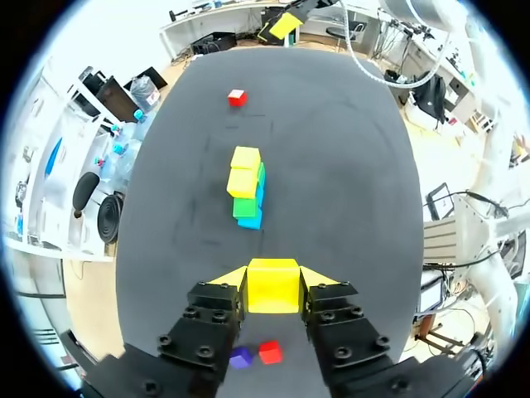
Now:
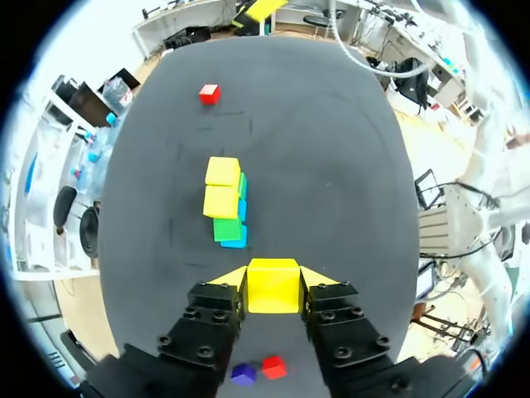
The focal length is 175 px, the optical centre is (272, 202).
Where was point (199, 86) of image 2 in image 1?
[228, 90]
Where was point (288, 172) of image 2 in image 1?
[302, 168]
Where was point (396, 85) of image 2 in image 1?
[414, 99]
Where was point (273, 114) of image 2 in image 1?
[292, 118]
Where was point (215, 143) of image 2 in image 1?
[239, 139]
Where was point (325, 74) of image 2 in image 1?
[341, 85]
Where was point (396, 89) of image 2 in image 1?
[414, 103]
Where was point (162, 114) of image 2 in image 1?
[192, 112]
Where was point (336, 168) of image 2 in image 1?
[345, 168]
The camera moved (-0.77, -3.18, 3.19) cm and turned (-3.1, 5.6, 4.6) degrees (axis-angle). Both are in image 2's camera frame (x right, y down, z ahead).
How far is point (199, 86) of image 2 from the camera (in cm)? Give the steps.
Same point in image 1: (228, 90)
Lens distortion: too large to triangulate
Estimated depth ≈ 30.9 cm
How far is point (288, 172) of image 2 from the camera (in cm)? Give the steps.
Same point in image 1: (302, 168)
Lens distortion: small
Corrected for the turn = (302, 168) rotated by (3.1, -5.6, -4.6) degrees = (282, 157)
Parallax in y = 157 - 172 = -15 px
Pixels from centre = 157 - 202 = -45 px
Depth = (focal length × move down - pixels from centre × move ahead) / parallax = (175 × (-3.18) - (-45) × 3.19) / (-15) = (-556.5 - (-143.55)) / (-15) = -412.95 / (-15) = 27.5 cm
